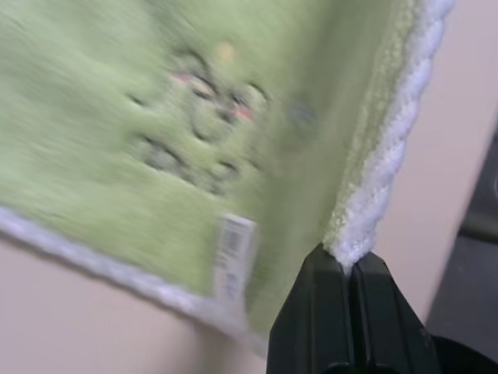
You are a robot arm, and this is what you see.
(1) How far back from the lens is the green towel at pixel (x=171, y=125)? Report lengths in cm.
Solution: That's 16.6 cm.
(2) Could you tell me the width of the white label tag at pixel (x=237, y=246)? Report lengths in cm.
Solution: My estimate is 1.5 cm.
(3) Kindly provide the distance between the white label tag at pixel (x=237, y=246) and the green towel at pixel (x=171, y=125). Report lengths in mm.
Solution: Just about 53 mm.
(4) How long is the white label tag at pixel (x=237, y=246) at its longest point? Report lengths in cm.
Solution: 3.9 cm.
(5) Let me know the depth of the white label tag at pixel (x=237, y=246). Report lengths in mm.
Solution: About 175 mm.
